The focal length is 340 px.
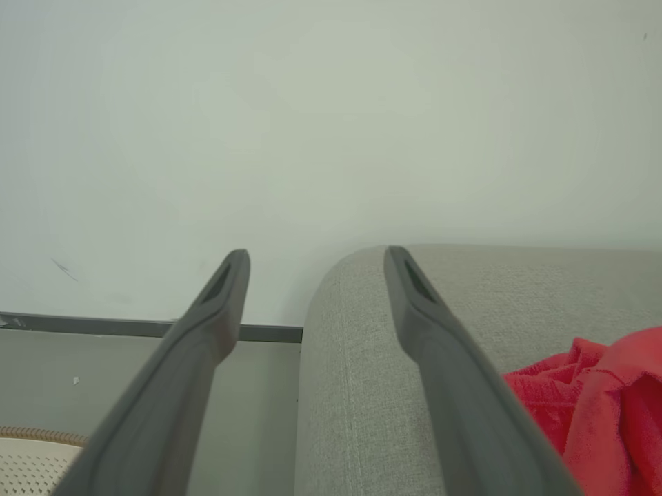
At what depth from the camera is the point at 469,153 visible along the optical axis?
0.47m

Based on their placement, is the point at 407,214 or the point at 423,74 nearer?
the point at 423,74

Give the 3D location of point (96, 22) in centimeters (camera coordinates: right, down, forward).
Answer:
(-27.4, -26.6, 36.8)

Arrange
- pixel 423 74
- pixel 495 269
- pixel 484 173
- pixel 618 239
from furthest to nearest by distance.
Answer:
1. pixel 618 239
2. pixel 484 173
3. pixel 423 74
4. pixel 495 269

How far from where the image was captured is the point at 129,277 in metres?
0.59

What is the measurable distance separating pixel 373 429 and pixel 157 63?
45.3 cm

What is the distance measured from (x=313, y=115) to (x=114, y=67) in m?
0.26

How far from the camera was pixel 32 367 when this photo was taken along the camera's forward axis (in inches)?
23.45

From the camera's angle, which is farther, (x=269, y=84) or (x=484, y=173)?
(x=484, y=173)

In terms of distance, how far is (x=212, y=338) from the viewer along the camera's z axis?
8.0cm

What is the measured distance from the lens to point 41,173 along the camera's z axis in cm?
47.2

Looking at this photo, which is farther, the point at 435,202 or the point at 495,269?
the point at 435,202

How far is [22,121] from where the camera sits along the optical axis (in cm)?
42.9

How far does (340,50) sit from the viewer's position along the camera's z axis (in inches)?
15.57

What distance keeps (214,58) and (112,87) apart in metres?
0.14

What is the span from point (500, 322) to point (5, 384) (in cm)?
80.3

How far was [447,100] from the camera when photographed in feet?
1.41

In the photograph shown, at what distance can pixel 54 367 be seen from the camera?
60.1 cm

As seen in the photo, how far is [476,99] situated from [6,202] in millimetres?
712

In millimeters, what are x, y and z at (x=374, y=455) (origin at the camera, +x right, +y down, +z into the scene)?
(28, 134, 223)

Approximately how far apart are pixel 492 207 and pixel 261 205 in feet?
1.11

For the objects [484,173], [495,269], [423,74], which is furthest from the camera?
[484,173]

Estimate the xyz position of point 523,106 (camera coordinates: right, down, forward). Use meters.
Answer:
(0.235, -0.174, 0.437)
